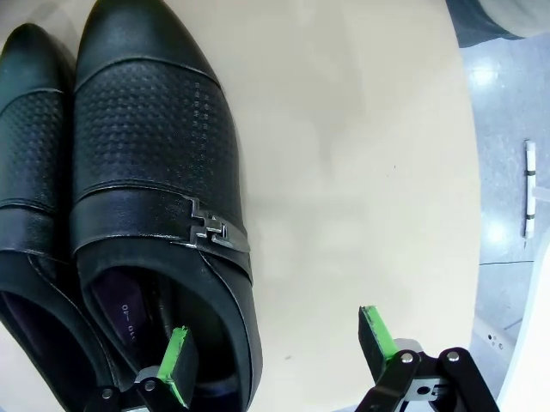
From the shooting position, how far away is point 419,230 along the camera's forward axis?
0.721 ft

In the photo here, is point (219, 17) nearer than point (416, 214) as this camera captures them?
Yes

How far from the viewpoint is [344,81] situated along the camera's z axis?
7.56 inches

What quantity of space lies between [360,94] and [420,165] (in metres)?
0.07

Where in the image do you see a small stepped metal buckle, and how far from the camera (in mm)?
[210,227], 130 mm

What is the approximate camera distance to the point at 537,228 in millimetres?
1210

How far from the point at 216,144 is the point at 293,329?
0.502ft

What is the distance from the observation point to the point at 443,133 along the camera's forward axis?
0.20m

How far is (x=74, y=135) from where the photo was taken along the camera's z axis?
0.449 ft

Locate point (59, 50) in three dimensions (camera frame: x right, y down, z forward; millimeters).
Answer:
(-143, -108, 153)

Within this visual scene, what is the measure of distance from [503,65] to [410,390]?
1568 millimetres

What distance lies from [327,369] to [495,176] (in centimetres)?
133.5

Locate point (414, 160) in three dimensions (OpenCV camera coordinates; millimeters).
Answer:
(100, -37, 207)

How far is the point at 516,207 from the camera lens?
118.2 cm

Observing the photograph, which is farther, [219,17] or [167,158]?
[219,17]

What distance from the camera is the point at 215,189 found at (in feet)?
0.48

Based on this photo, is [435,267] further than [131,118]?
Yes

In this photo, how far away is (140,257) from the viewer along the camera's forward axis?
108 millimetres
